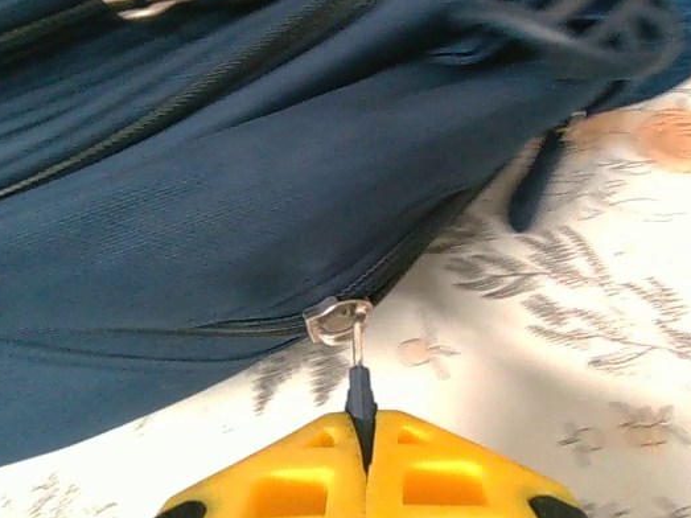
**Question:** I need to know which of the surface at <649, 112> and the surface at <16, 75> is farther from the camera. Tell me briefly.
**Answer:** The surface at <649, 112>, it's more distant.

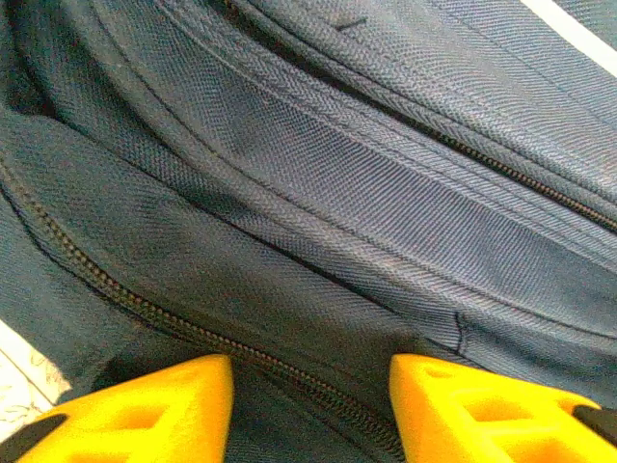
**Question:** I need to know which of the surface at <375, 381> and the surface at <45, 367> is farther from the camera. Tell me briefly.
**Answer:** The surface at <45, 367>, it's more distant.

